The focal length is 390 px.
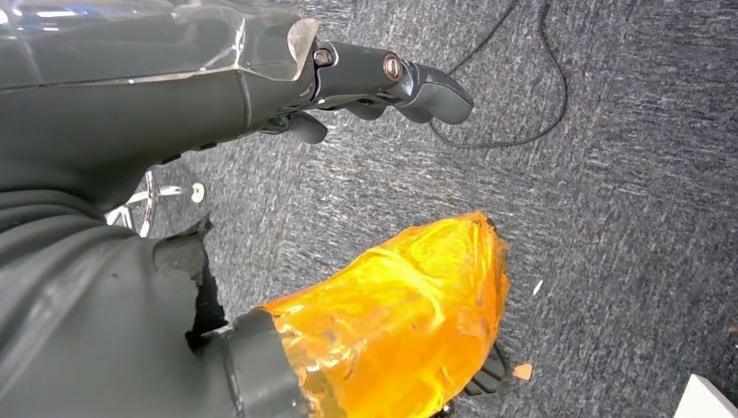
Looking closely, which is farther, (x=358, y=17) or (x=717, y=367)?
(x=358, y=17)

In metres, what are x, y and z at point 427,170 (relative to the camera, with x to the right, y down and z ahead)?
(0.119, -0.078, 0.782)

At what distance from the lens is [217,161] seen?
1039mm

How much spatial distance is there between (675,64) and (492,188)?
33.8 cm

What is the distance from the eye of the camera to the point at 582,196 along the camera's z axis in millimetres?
657

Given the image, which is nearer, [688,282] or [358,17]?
[688,282]

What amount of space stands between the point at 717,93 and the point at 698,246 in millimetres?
235

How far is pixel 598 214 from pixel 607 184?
0.052 metres

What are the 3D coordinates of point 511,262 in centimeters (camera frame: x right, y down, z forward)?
(26.0, 9.7, 70.2)

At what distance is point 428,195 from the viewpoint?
77.8 centimetres

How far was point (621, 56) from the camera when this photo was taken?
2.100ft

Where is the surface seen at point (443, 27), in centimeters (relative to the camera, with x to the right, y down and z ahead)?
(15.3, -36.9, 78.5)

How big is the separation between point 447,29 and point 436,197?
0.341 metres

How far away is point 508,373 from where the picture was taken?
2.277 feet

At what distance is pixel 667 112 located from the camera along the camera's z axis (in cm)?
60.7

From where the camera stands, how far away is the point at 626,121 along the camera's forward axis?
2.072 ft

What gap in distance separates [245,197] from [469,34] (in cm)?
64.4

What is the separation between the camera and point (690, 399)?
1.877 feet

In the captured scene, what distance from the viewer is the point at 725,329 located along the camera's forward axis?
567 mm

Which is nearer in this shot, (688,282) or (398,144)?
(688,282)

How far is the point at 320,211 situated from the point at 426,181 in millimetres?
255
